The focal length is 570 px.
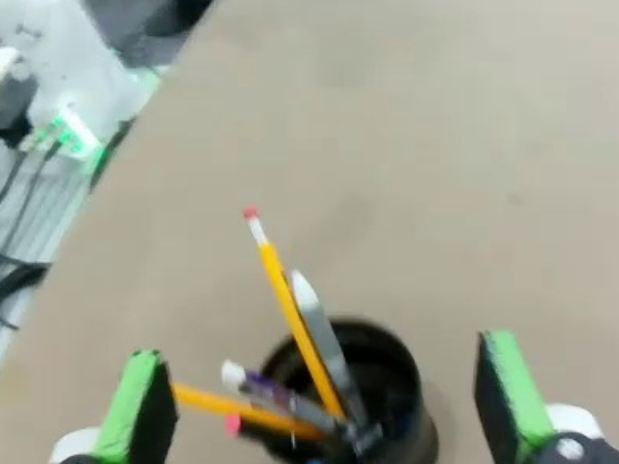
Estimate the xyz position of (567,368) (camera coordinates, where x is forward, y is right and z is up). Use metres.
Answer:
(0.328, 0.161, -0.086)

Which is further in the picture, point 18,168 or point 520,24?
point 18,168

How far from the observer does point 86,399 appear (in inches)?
16.25

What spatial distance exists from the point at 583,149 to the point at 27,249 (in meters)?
0.706

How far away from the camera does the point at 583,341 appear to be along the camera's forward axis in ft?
1.098

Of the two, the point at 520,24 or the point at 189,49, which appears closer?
the point at 520,24

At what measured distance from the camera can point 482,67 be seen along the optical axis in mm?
506

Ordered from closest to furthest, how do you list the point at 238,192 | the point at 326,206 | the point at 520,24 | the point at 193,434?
the point at 193,434 → the point at 326,206 → the point at 238,192 → the point at 520,24

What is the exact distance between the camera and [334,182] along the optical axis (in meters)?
0.471

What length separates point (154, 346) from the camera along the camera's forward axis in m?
0.425

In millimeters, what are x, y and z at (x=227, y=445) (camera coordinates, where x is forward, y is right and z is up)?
(362, -55, -142)

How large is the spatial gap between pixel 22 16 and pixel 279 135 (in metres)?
0.409

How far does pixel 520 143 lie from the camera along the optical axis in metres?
0.441

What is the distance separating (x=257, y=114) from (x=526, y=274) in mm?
305

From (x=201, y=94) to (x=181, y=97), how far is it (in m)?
0.026

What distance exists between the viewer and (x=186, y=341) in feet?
1.379

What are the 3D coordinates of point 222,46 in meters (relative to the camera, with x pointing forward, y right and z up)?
(0.651, -0.103, 0.219)

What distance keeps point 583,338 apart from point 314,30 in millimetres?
439

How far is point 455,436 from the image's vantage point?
0.325 meters

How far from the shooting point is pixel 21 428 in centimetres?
41.3

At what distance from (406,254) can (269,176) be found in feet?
0.489

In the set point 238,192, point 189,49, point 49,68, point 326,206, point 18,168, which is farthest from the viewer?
point 18,168
